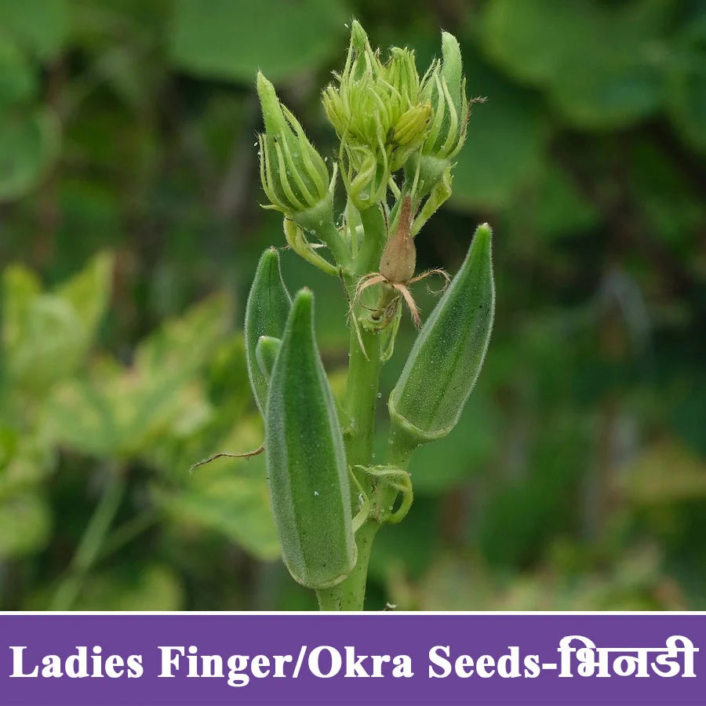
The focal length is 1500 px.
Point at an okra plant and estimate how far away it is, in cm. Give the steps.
Pixel: (376, 285)
Edge pixels: (329, 605), (391, 50)
Apparent size = √((391 − 329)² + (605 − 50)²) = 558 px
Physical size ≈ 19.4 cm
Distance = focal length × physical size / apparent size = 1500 × 19.4 / 558 = 52.2 cm
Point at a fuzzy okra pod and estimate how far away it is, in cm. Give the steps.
Pixel: (307, 458)
Edge pixels: (296, 296), (319, 587)
Apparent size = √((319 − 296)² + (587 − 296)²) = 292 px
Physical size ≈ 10.0 cm
Distance = focal length × physical size / apparent size = 1500 × 10.0 / 292 = 51.4 cm
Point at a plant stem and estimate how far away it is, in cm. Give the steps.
Pixel: (361, 420)
Edge pixels: (351, 608), (376, 206)
Apparent size = √((376 − 351)² + (608 − 206)²) = 403 px
Physical size ≈ 14.1 cm
Distance = focal length × physical size / apparent size = 1500 × 14.1 / 403 = 52.5 cm
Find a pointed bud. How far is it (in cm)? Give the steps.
Pixel: (290, 161)
Edge pixels: (257, 74), (317, 219)
Apparent size = √((317 − 257)² + (219 − 74)²) = 157 px
Physical size ≈ 5.4 cm
Distance = focal length × physical size / apparent size = 1500 × 5.4 / 157 = 51.6 cm
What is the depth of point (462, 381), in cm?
53.9
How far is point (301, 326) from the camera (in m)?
0.498
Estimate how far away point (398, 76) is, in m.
0.514
